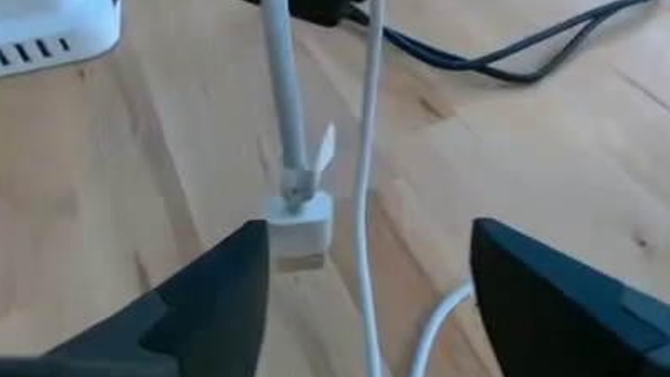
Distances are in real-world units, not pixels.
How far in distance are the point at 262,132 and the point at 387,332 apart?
0.112 meters

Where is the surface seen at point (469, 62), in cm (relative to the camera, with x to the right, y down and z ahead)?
(6.7, -6.3, 26.8)

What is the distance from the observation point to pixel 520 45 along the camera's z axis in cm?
27.4

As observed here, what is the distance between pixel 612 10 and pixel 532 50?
53 mm

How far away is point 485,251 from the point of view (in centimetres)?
9.9

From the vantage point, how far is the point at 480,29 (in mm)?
297

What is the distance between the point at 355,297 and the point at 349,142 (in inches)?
3.03

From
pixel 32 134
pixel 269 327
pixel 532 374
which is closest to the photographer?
pixel 532 374

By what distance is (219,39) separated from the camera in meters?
0.302

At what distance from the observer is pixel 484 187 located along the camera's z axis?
229 mm

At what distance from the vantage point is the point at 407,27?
0.301m

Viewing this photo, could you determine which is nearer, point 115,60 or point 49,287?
point 49,287

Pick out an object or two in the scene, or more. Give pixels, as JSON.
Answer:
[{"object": "white cable", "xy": [282, 17]}, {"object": "small USB plug", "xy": [299, 232]}]

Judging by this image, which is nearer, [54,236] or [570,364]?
[570,364]

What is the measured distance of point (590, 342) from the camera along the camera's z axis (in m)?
0.070

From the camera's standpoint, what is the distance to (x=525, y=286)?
0.085 m

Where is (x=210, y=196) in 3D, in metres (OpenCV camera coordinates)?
(-0.053, 0.003, 0.232)

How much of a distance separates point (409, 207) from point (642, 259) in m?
0.089
